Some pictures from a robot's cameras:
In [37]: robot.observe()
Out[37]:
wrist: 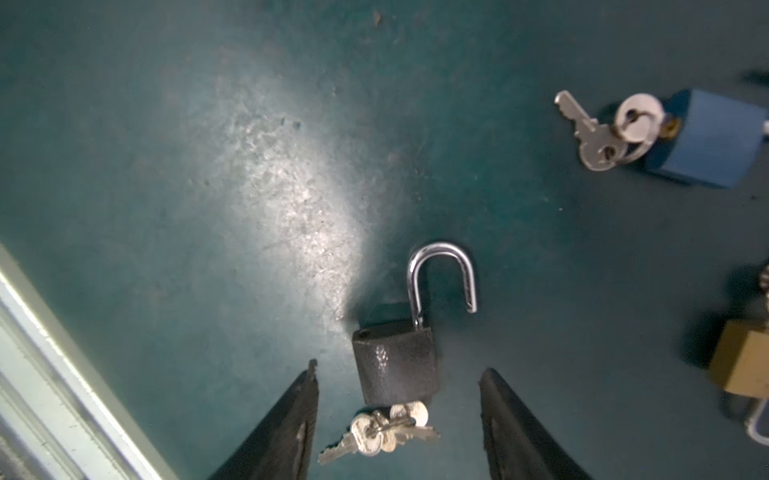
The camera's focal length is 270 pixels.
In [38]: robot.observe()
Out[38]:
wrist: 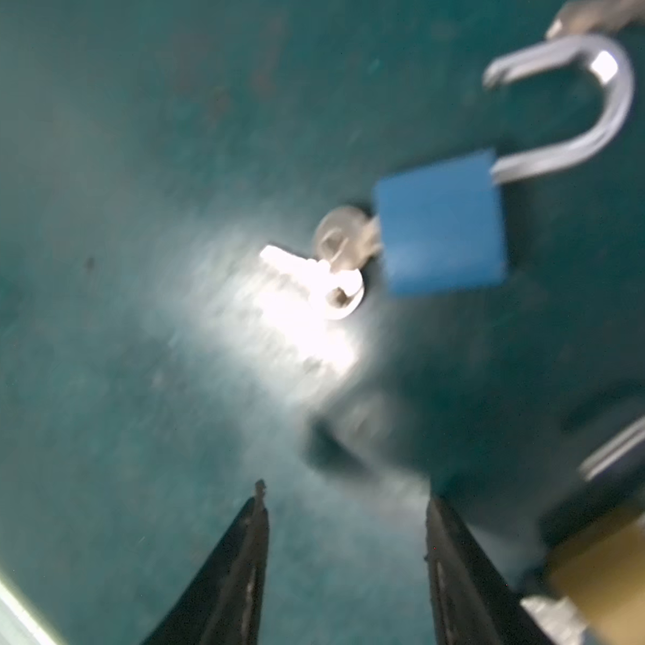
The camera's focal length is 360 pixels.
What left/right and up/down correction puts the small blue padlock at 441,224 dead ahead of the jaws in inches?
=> right: 0.8, up: 2.7
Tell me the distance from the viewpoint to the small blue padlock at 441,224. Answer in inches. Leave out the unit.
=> 2.9
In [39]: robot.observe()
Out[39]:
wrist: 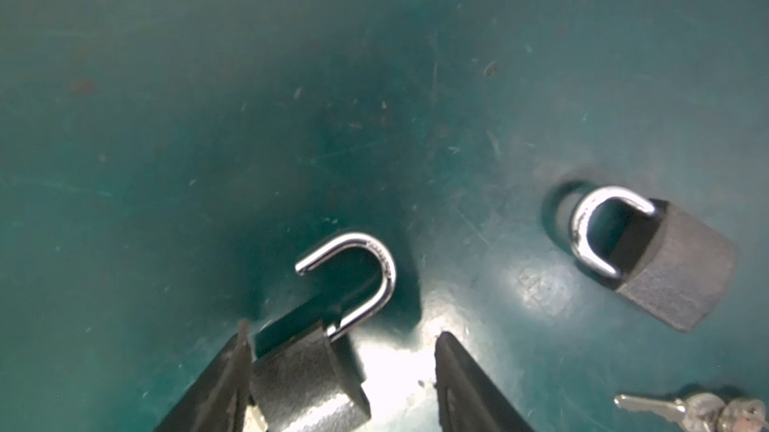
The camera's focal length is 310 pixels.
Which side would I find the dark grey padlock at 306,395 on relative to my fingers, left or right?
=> left
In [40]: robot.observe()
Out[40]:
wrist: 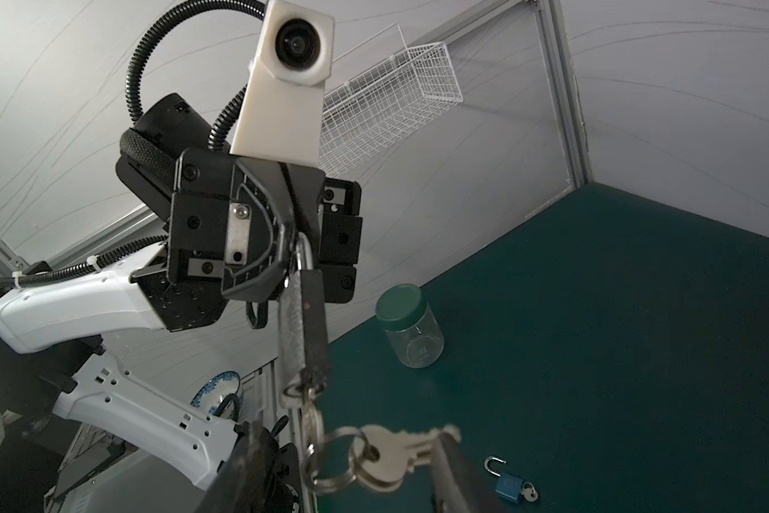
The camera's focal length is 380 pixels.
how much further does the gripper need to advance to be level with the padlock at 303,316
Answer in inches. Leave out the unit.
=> 0.9
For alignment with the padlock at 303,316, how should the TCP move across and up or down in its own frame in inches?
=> left: 0.4, up: 0.9
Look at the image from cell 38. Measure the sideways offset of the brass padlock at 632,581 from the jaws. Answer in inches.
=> right: 2.4
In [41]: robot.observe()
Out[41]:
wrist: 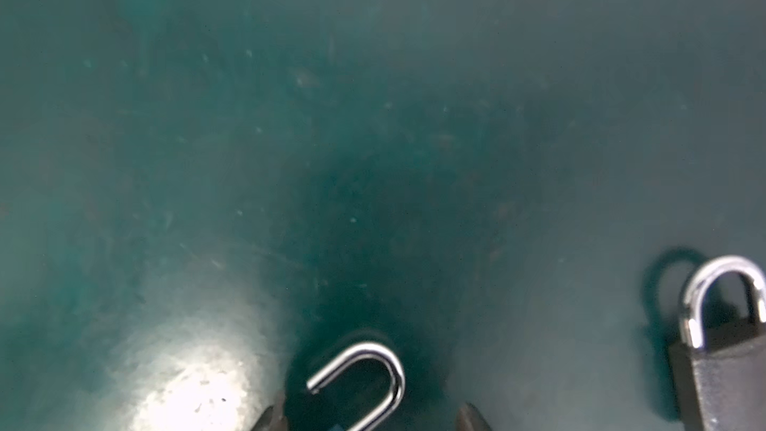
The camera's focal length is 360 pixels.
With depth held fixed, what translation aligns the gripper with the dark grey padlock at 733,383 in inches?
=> right: 4.0, up: 0.2
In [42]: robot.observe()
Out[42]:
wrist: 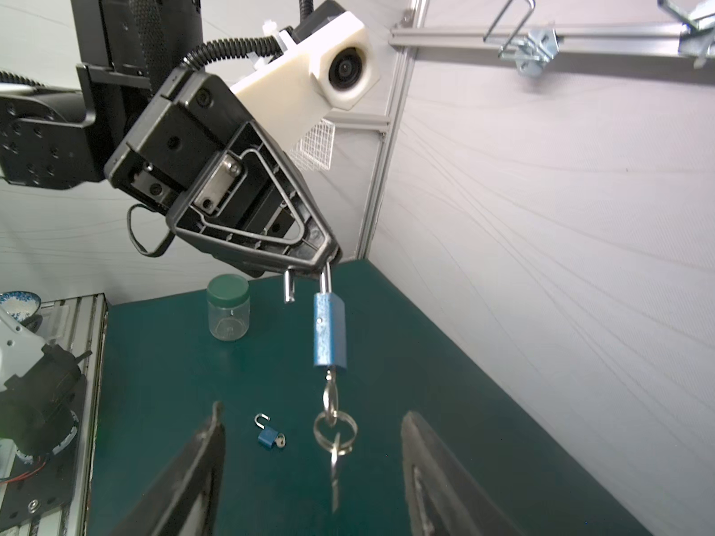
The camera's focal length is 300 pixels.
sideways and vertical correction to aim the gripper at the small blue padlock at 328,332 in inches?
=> right: 0.3, up: 0.8
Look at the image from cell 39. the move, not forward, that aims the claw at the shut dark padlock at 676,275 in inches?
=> right: 4.1, up: 0.6
